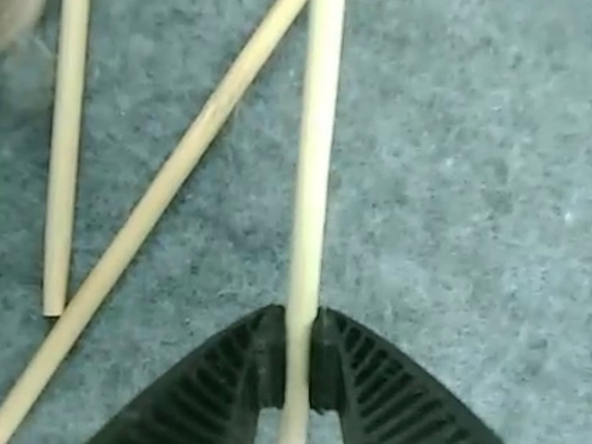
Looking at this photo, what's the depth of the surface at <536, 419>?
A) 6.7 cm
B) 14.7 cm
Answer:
B)
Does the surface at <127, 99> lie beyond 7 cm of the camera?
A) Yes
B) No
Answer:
A)
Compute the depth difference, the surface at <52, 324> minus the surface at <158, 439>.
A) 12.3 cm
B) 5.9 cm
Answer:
B)
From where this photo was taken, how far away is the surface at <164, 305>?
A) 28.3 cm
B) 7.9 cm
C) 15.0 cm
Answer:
C)
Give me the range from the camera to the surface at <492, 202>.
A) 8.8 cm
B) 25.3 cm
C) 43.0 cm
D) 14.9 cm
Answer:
D)
